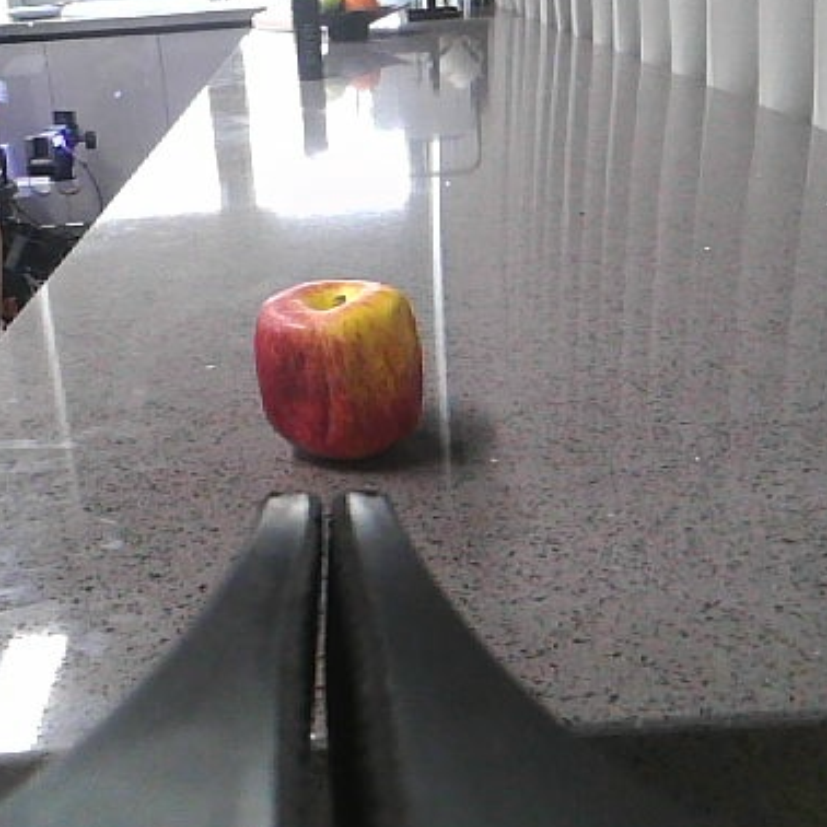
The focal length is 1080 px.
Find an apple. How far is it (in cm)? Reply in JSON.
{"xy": [335, 340], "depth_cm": 41.1}
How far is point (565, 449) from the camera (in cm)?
43.4
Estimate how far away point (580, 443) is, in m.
0.440
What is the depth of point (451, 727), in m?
0.076
